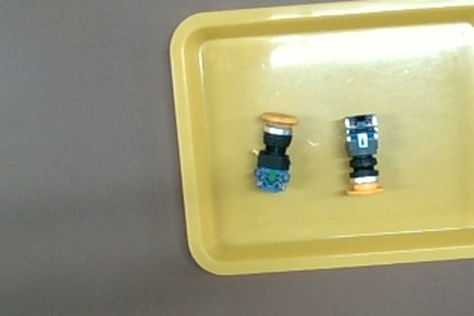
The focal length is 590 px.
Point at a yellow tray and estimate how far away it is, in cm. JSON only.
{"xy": [423, 64], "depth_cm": 60.0}
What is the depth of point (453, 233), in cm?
61.5
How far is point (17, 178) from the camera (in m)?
0.622
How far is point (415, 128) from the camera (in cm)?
60.9
